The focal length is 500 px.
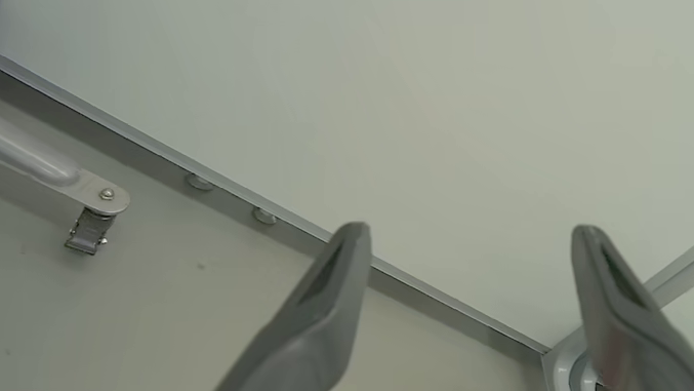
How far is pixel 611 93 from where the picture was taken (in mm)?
621

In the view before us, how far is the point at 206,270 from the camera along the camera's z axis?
2.517 ft

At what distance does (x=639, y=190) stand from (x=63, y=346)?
0.774 meters

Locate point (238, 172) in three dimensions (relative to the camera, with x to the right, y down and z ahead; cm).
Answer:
(-15.1, -3.1, 77.8)

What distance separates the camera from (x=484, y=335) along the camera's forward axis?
950 millimetres

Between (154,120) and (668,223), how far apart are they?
77.9 centimetres

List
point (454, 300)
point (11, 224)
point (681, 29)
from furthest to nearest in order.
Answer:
point (454, 300), point (11, 224), point (681, 29)

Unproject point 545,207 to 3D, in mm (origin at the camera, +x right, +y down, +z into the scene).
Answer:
(306, 16, 726)

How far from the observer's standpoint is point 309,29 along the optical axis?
2.142 ft

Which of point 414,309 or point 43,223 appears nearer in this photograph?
point 43,223

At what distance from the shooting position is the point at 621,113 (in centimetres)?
63.2

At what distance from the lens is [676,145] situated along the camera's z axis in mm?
639

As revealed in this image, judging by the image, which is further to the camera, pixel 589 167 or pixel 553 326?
pixel 553 326

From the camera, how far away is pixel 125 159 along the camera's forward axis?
842mm

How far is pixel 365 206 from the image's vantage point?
0.774m

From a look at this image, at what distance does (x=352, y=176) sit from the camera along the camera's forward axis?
0.751 m

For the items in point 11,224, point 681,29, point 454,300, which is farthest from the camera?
point 454,300

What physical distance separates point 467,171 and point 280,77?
0.931 ft

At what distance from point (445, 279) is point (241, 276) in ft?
1.069

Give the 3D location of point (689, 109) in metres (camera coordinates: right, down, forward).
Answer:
(0.467, -0.125, 0.611)

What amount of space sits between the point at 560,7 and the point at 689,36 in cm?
17.2

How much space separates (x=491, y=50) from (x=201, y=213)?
510 millimetres
